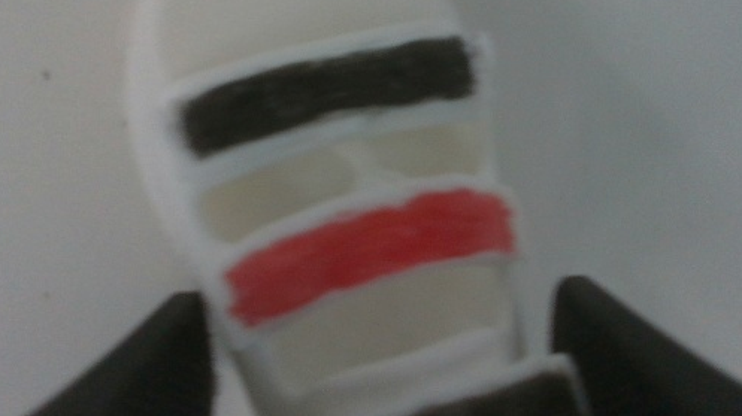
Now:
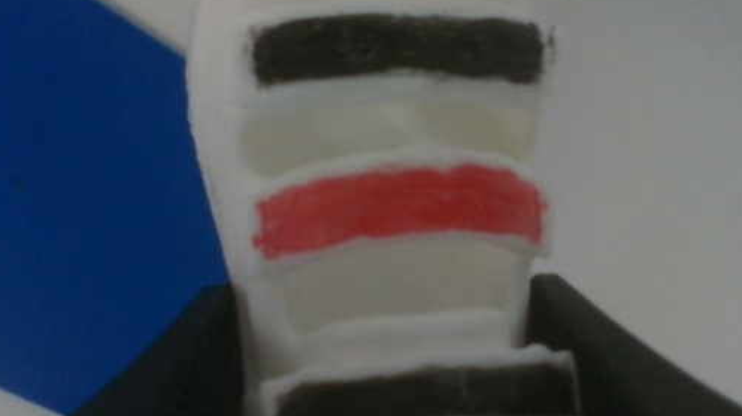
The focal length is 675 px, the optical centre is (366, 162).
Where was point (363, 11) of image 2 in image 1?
moved
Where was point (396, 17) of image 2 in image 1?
moved
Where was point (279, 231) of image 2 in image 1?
moved
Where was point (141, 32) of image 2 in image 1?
out of view
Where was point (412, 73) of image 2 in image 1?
moved
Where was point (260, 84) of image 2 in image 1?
moved
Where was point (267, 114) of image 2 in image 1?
moved
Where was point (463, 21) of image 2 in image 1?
moved
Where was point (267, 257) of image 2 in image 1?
moved
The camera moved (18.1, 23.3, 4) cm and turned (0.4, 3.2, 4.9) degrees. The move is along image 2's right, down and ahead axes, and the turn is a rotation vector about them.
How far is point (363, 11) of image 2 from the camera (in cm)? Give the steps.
Match in image 1: it moved, so can't triangulate
Depth by eye ≈ 9.4 cm
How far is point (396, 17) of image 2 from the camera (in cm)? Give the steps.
Match in image 1: it moved, so can't triangulate
Depth by eye ≈ 9.4 cm
